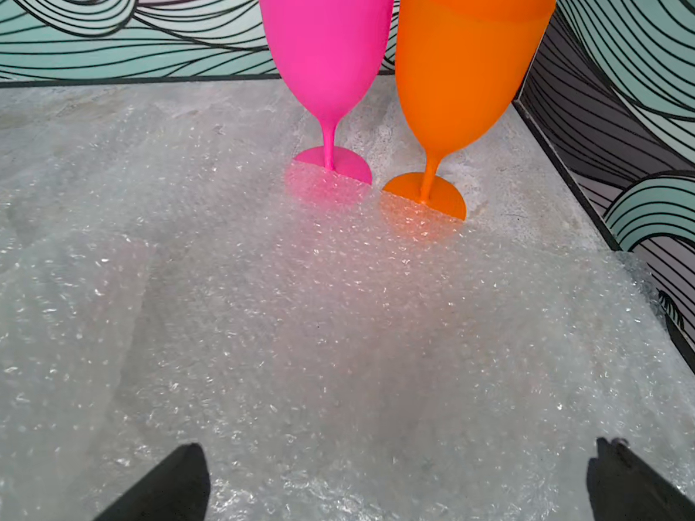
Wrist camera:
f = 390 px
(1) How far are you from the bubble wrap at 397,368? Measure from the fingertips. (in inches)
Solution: I'd put it at 6.4 inches.
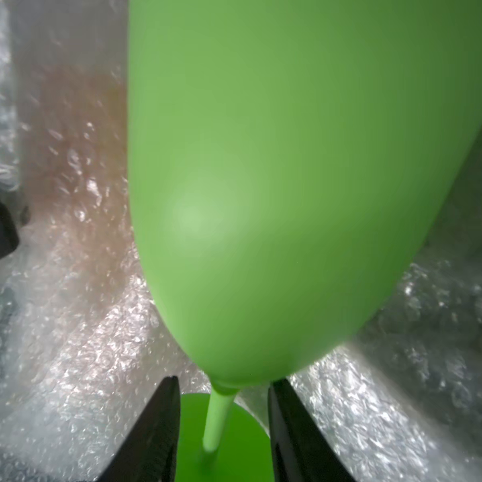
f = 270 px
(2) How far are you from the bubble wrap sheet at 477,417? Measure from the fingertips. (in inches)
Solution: I'd put it at 3.1 inches.
